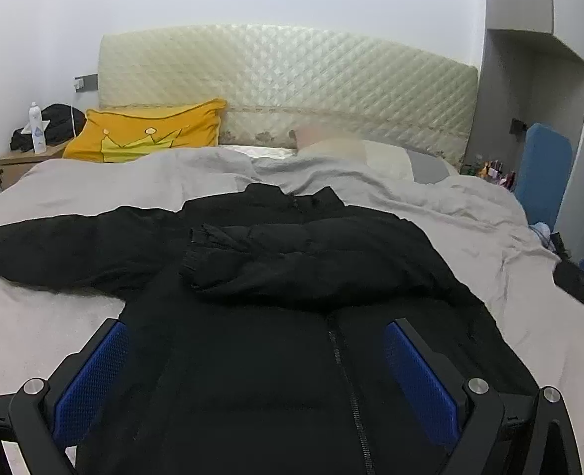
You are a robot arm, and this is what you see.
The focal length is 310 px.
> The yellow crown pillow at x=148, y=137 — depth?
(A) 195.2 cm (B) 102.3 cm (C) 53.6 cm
B
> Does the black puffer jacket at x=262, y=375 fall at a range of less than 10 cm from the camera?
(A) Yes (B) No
B
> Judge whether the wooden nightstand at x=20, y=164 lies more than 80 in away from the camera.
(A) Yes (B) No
B
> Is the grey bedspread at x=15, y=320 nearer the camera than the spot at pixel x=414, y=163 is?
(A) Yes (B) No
A
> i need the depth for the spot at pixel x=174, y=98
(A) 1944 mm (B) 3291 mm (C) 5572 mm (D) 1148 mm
D
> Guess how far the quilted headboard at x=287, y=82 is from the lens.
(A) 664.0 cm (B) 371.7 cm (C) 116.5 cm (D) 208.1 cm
C
